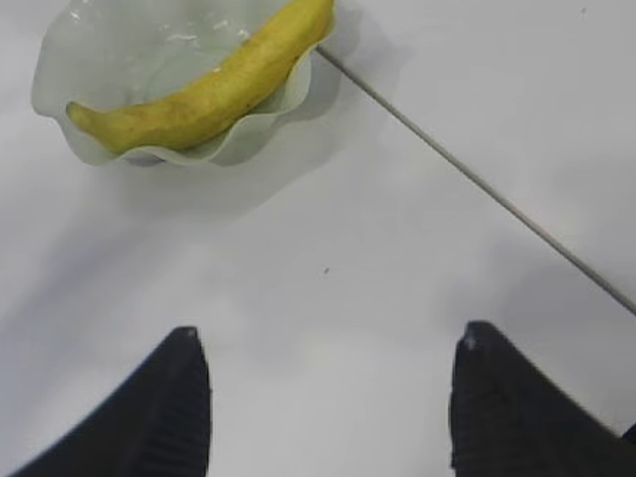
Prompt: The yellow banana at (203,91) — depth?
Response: 51 centimeters.

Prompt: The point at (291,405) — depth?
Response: 42 centimeters.

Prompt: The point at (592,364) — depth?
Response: 40 centimeters.

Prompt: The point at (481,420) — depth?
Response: 10 centimeters.

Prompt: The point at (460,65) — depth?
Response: 53 centimeters.

